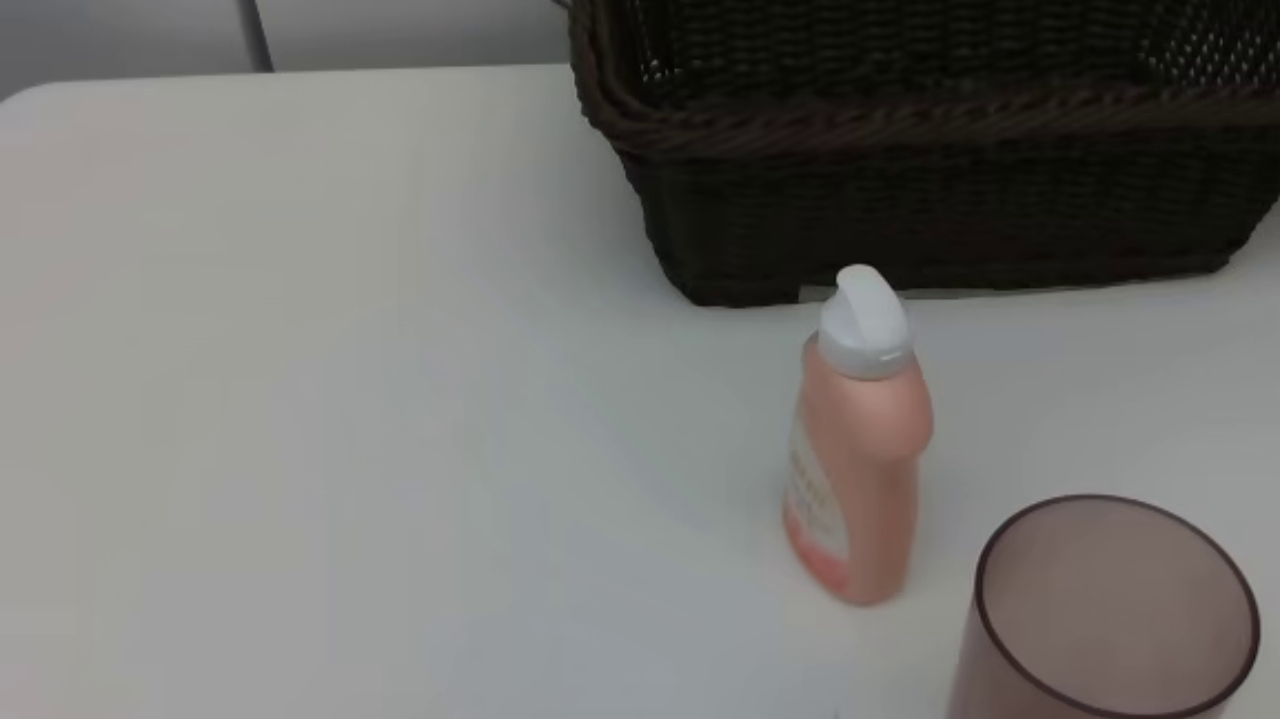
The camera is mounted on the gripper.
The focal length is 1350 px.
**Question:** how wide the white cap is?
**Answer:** 1.0 inches

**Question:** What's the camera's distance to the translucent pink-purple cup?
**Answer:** 15.9 inches

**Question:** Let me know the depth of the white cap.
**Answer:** 15.4 inches

